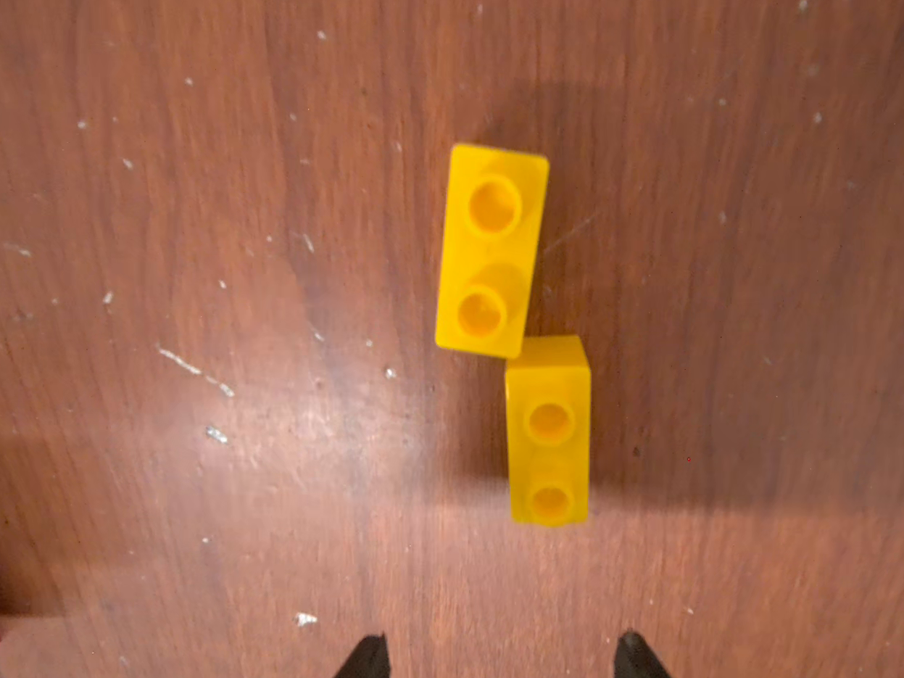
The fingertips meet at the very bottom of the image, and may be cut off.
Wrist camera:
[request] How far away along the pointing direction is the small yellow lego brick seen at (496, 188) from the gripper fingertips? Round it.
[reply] 2 centimetres.
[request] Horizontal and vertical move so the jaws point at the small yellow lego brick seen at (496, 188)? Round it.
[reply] 0 centimetres to the left and 8 centimetres up.
